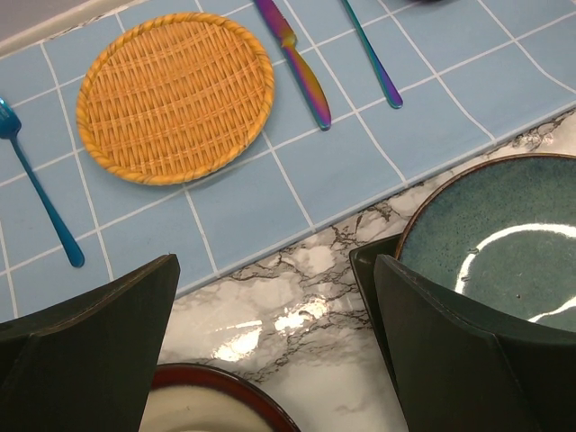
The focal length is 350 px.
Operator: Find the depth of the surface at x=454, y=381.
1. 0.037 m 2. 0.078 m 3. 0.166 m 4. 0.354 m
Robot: 2
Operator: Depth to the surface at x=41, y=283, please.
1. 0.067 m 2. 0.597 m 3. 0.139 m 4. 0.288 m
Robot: 4
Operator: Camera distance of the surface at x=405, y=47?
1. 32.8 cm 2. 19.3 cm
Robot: 1
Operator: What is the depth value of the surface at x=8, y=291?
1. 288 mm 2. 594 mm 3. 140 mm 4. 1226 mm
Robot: 1
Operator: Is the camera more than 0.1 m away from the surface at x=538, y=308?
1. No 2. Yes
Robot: 2
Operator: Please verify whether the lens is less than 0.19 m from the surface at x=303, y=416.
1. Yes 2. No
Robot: 2
